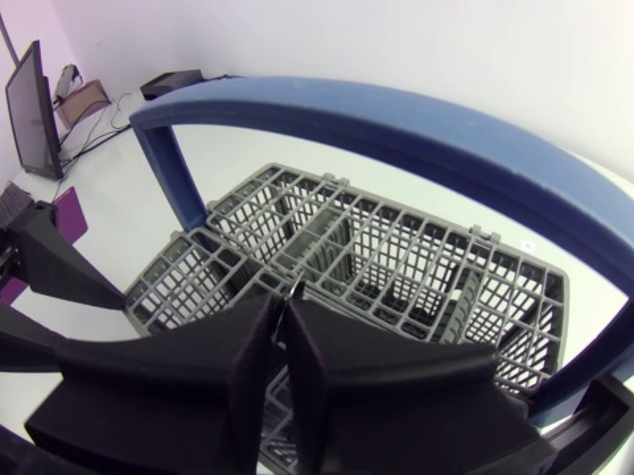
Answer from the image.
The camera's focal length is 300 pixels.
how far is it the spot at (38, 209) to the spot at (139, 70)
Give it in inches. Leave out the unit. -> 52.6
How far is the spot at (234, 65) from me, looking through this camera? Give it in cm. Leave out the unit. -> 73.7
